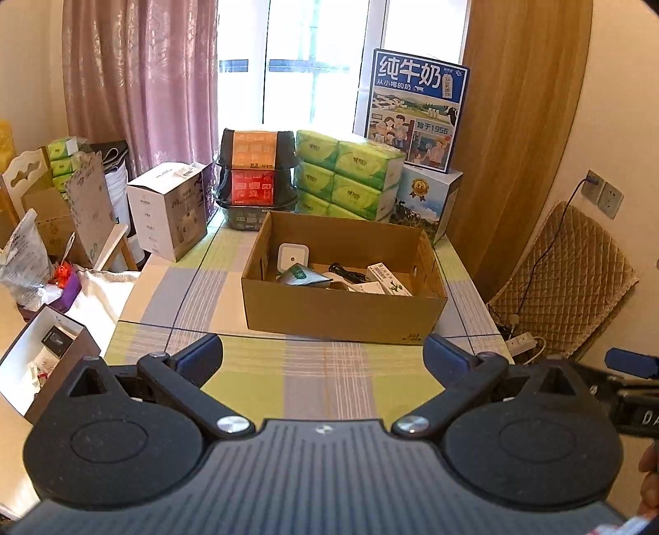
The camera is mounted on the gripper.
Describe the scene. A table with a checked cloth stands in front of a bright window with a pink curtain. An open brown box holding small items sits on it, with green packs, baskets and other boxes behind. Black gripper parts fill the bottom of the view, and more boxes and bags are piled on the left.
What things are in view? In view are a checked tablecloth, cardboard boxes, green packs, dark baskets, a pink curtain, a window, a wall socket and a black gripper.
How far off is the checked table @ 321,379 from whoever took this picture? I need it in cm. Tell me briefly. 47.7 centimeters or so.
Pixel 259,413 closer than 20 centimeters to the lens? no
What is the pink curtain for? It is used to cover the window and block light or give privacy.
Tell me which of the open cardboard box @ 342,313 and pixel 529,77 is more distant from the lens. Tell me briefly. Pixel 529,77, I'd say.
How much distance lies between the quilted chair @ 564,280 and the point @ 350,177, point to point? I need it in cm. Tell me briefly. Close to 74.5 centimeters.
